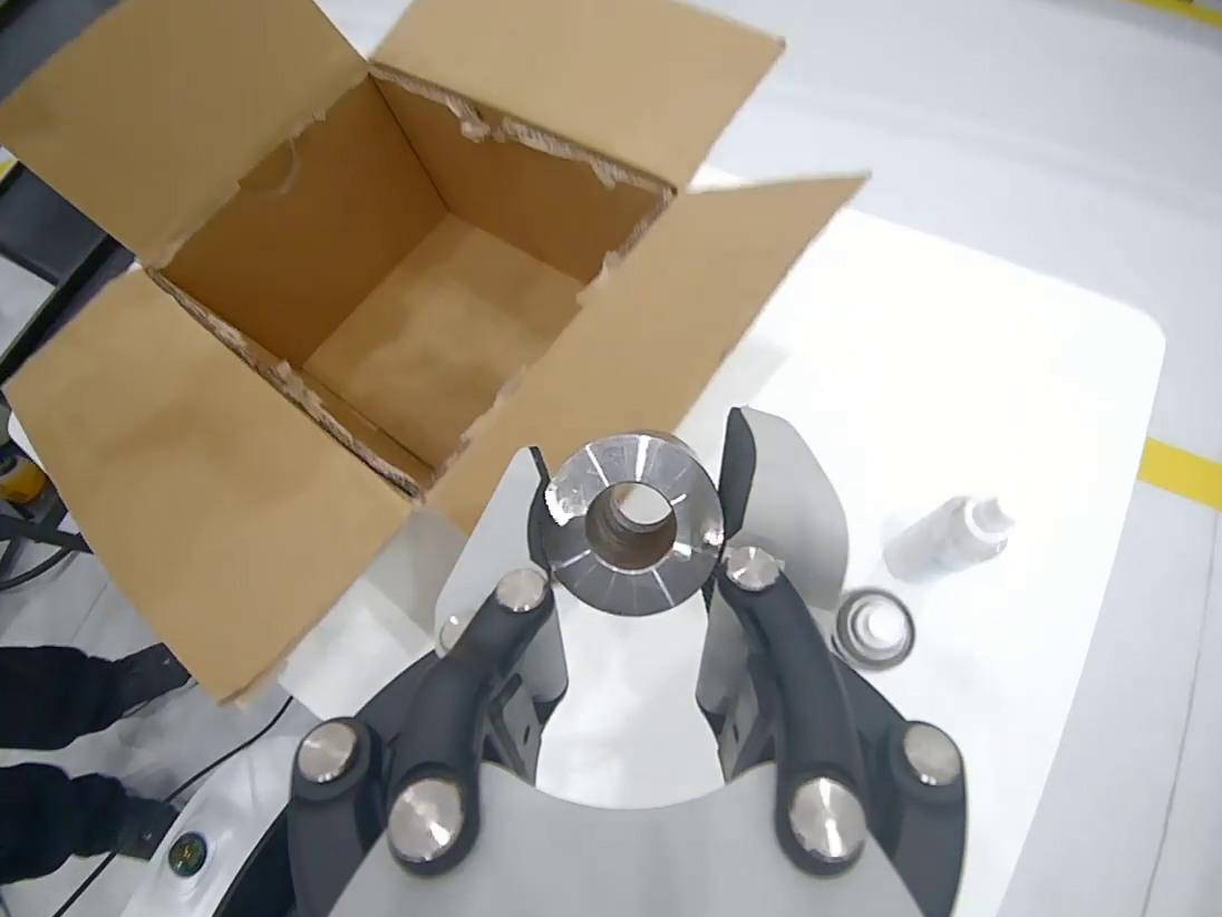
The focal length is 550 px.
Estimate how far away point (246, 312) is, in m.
0.436
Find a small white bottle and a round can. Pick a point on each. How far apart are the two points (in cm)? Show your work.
Small white bottle: at (949, 537), depth ≈ 29.2 cm
Round can: at (875, 624), depth ≈ 26.7 cm
Difference in the image plane ≈ 6.3 cm
Depth difference = 29.2 - 26.7 = 2.5 cm
Straight-line distance = sqrt(difference in the image plane^2 + depth difference^2) = sqrt(6.3^2 + 2.5^2) = 6.8 cm
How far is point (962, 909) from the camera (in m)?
0.296
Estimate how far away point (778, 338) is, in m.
0.452
